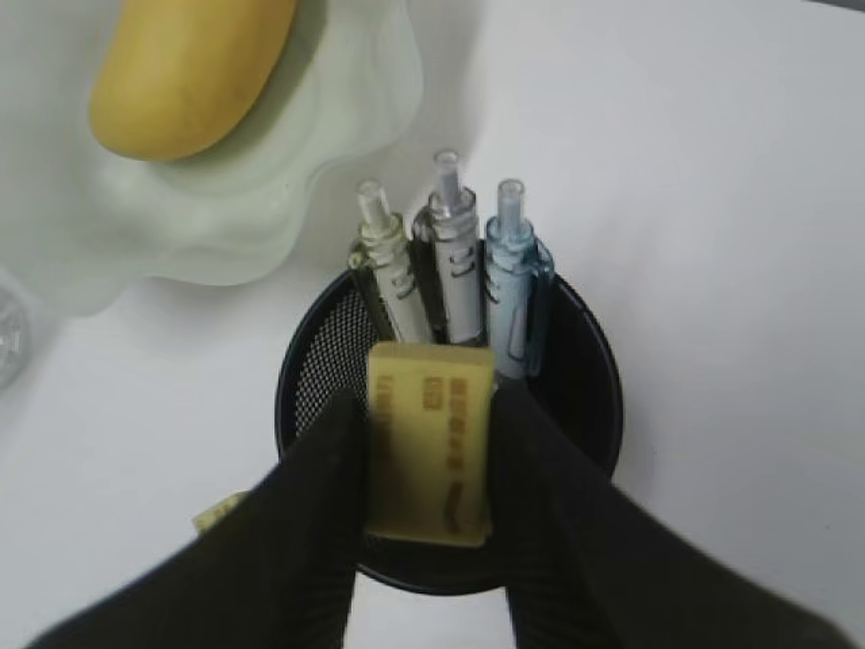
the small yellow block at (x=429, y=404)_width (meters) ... 0.019
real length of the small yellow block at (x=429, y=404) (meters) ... 0.032
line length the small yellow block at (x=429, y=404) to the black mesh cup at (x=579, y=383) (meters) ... 0.058
